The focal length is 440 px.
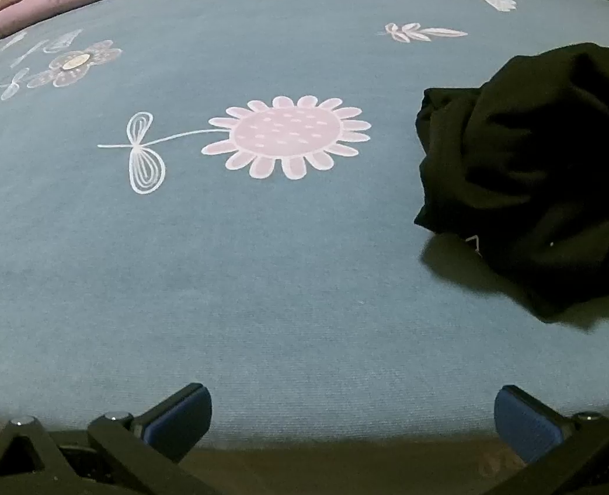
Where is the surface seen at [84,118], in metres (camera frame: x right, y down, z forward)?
(-0.265, -0.157, 0.458)

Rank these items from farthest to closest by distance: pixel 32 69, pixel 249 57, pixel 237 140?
pixel 32 69 → pixel 249 57 → pixel 237 140

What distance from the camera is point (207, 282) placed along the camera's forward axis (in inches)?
10.88

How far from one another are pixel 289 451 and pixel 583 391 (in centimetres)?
16.9

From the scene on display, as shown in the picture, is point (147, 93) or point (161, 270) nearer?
point (161, 270)

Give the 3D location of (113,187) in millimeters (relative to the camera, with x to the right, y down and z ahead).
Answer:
(-169, -55, 355)

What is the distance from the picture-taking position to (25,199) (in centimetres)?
36.5

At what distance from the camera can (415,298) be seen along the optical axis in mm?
255

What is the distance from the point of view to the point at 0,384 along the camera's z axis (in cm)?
23.4

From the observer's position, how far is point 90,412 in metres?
0.220

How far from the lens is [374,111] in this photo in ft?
1.309

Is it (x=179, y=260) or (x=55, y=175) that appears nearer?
(x=179, y=260)

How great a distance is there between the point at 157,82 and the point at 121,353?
1.224 feet

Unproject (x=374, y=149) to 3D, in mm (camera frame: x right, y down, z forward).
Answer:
(58, -83, 357)

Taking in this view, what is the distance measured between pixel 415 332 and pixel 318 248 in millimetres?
86

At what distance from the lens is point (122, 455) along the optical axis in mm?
77

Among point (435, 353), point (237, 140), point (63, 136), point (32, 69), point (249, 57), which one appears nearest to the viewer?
point (435, 353)

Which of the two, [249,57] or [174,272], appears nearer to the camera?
[174,272]

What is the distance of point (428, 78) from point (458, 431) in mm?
380

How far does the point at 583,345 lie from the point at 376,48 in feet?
1.422

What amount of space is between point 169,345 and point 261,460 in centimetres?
8.8

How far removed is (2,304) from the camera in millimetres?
280

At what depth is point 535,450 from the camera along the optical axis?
10.0 cm
